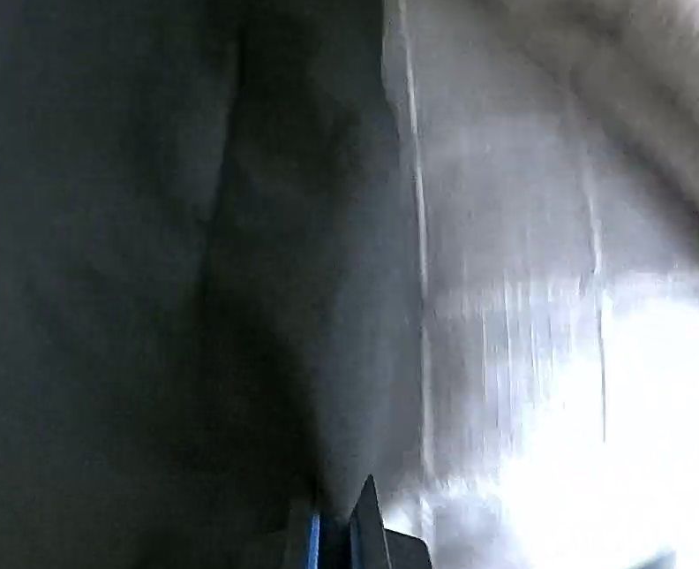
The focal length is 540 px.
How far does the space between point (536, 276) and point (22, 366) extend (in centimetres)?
19.3

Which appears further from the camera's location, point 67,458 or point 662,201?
point 662,201

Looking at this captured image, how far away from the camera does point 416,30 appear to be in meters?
0.250

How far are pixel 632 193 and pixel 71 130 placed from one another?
221 millimetres

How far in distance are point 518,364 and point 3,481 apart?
0.193 m

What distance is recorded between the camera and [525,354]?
0.630ft

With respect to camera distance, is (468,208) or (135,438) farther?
(468,208)

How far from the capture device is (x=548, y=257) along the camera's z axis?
0.197 m

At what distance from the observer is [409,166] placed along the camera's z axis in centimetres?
22.8

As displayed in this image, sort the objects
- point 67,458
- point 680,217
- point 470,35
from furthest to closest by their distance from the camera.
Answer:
point 470,35
point 680,217
point 67,458

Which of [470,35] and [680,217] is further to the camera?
[470,35]

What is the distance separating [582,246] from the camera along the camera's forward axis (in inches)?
7.70

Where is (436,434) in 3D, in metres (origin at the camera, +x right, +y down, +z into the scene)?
(0.033, 0.055, 0.196)

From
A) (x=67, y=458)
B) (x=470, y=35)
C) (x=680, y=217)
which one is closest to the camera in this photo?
(x=67, y=458)

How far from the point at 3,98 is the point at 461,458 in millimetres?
232

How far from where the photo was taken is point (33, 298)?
17.6 centimetres

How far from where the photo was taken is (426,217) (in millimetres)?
218

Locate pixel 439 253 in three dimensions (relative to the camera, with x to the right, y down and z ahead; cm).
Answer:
(3.5, -1.2, 21.1)

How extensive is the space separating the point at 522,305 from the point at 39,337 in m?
0.178

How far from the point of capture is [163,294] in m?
0.176

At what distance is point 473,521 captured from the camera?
0.187 metres

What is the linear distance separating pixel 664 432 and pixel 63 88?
0.272 meters

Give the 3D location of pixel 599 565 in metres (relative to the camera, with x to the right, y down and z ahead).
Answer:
(0.101, 0.109, 0.180)
